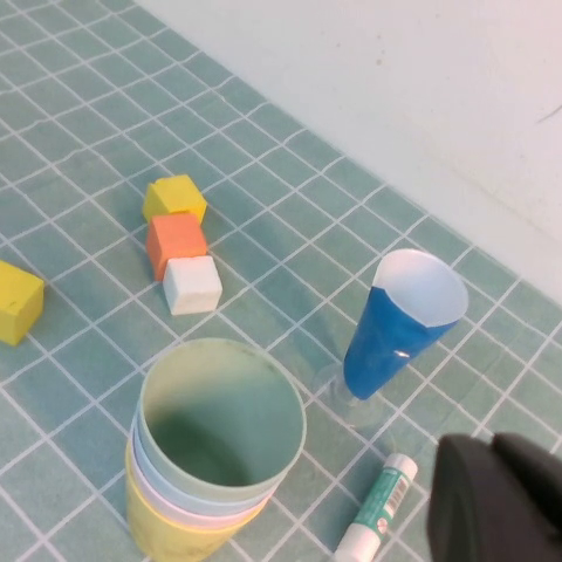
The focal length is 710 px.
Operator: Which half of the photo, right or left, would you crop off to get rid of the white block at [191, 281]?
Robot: left
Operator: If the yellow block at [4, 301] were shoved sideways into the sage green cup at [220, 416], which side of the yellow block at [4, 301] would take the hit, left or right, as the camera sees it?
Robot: right
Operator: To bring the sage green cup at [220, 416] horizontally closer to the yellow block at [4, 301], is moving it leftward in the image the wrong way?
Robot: no
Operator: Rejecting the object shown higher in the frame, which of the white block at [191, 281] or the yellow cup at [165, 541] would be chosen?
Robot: the yellow cup
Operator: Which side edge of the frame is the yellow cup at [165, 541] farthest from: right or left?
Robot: right
